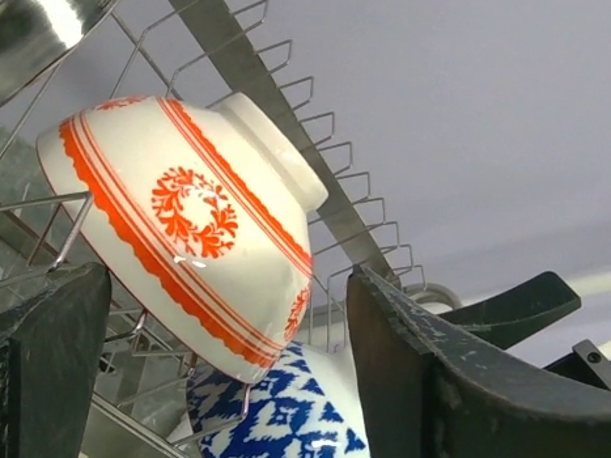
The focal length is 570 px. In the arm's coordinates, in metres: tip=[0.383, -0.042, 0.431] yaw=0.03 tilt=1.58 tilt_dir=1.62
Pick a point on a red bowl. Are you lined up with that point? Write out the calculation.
Red bowl: at (202, 229)
Where the gripper would land if lowered straight down: (201, 282)
Offset right in the image ≈ -0.006 m
Offset up in the image ≈ 0.013 m
Image right, in the arm's axes = (cos(yaw), sin(yaw)) = (cos(0.03), sin(0.03)) = (1.000, 0.030)
Image up, in the arm's axes = (-sin(yaw), cos(yaw)) = (-0.030, 1.000)
Move = offset right × image right + offset up × image up = -0.006 × (1.000, 0.030) + 0.013 × (-0.030, 1.000) = (-0.006, 0.013) m
New position = tip + move = (0.383, -0.042) + (-0.006, 0.013) = (0.377, -0.029) m
Length of the move = √((-0.006)² + 0.013²) = 0.014 m
Lined up (within 0.02 m)? 0.014 < 0.02, so yes
